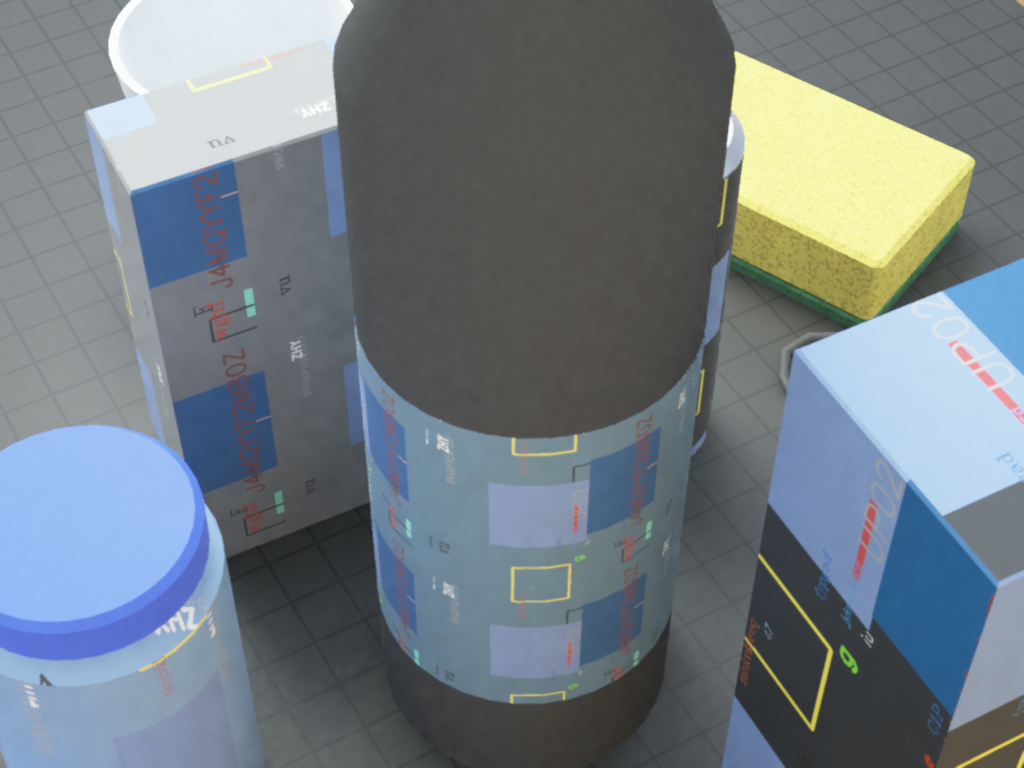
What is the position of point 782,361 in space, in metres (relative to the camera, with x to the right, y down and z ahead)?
(0.096, -0.008, 0.648)

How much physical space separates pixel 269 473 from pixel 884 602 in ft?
0.761

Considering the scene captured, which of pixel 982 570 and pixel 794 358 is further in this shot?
pixel 794 358

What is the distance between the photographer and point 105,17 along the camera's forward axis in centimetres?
78.7

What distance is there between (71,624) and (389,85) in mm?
146

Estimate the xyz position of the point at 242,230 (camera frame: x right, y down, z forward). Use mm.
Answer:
(-74, -42, 497)

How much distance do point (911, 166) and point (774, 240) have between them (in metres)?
0.060

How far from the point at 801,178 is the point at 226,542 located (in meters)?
0.247

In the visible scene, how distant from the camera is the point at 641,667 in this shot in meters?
0.524

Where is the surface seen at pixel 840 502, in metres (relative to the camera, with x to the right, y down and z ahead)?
(0.074, 0.027, 0.409)

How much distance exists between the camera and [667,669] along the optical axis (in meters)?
0.566

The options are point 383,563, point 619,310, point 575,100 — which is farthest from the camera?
point 383,563

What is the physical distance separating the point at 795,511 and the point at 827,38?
0.396m

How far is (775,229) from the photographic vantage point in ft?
2.150

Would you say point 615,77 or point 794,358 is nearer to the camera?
point 615,77

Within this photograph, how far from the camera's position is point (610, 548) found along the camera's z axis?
465mm

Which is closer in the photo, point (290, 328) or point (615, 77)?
point (615, 77)

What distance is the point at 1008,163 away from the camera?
2.378 ft

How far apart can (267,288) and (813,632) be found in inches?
7.19

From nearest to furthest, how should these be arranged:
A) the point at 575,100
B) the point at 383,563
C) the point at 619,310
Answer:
1. the point at 575,100
2. the point at 619,310
3. the point at 383,563

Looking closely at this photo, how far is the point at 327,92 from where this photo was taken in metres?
0.497

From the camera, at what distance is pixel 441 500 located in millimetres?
452

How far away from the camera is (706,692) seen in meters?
0.560
